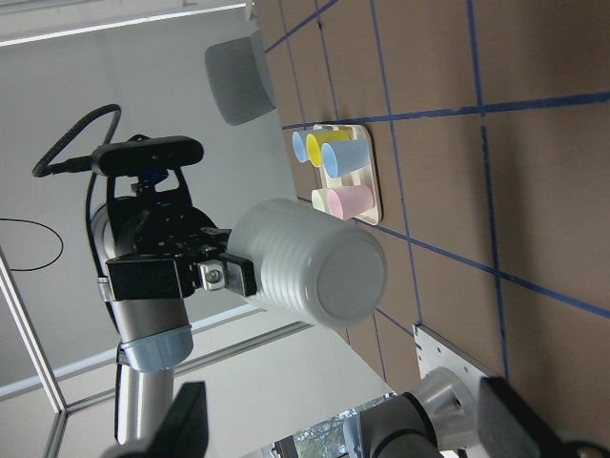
What's the depth of the point at (533, 237) in this frame?
564 millimetres

What's the depth of the point at (374, 68) in this frame?
809 millimetres

What's the depth of the point at (371, 439) in this frame?
708 millimetres

What's the depth of the point at (562, 256) in this frame?
528 millimetres

What's the depth of the point at (515, 241) in this frame?
596 millimetres

What's the depth of the point at (217, 87) in this frame?
2032 millimetres

Please tell me the depth of the point at (392, 266) as seen from the camera.
976 millimetres

How far does the point at (374, 68) sit from the point at (371, 439)?
637 millimetres

